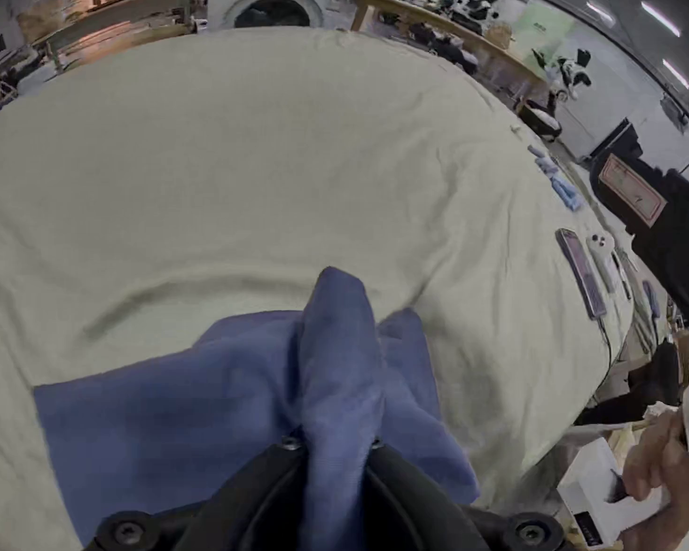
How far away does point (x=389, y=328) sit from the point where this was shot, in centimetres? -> 19 centimetres
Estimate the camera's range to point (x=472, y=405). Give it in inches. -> 7 inches
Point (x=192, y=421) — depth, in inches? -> 4 inches
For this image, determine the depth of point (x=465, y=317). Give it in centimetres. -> 23 centimetres
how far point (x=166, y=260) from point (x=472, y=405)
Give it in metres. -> 0.27 metres
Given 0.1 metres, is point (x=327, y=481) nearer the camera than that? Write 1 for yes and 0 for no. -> 1
